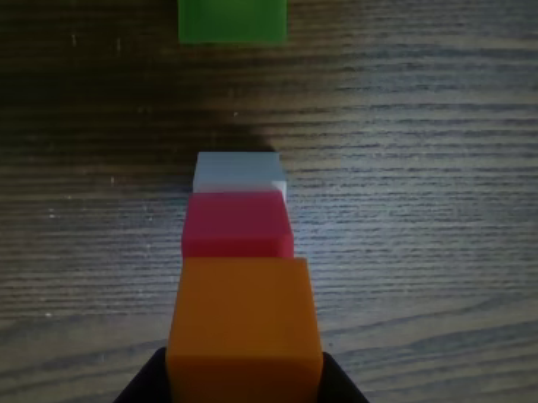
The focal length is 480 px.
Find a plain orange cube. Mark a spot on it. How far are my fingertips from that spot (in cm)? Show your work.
Where the fingertips would meet: at (237, 380), depth ~ 9.6 cm
Plain orange cube: at (244, 343), depth ~ 8.3 cm
Forward = object depth - fingertip depth = 8.3 - 9.6 = -1.3 cm
Right of the fingertips ~ 0.1 cm
Down from the fingertips ~ -1.2 cm
Straight-line distance = sqrt(forward**2 + right**2 + down**2) = sqrt((-1.3)**2 + 0.1**2 + (-1.2)**2) = 1.8 cm
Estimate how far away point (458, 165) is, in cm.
15.6
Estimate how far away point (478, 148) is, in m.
0.15
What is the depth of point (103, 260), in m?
0.17
